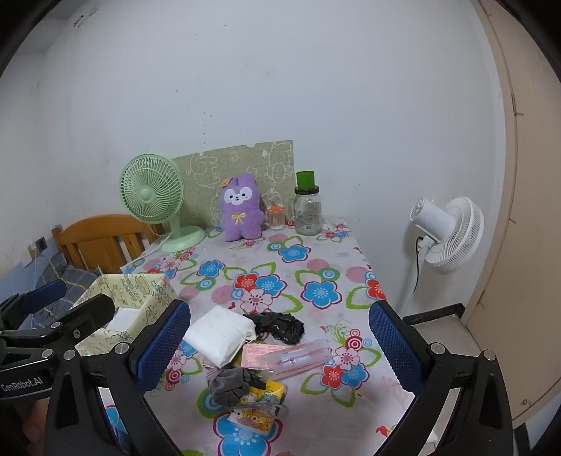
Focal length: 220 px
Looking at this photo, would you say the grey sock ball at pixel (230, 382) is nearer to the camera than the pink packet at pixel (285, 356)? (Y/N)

Y

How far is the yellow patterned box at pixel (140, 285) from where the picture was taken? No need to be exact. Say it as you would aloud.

three hundred fifty-eight millimetres

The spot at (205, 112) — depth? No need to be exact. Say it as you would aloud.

six hundred nineteen millimetres

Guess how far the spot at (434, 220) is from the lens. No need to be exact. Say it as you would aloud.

five hundred sixty-eight millimetres

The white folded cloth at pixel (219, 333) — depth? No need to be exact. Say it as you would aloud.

two hundred seventy millimetres

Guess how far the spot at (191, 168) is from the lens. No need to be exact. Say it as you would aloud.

seven hundred fifteen millimetres

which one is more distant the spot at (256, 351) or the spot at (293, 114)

the spot at (293, 114)

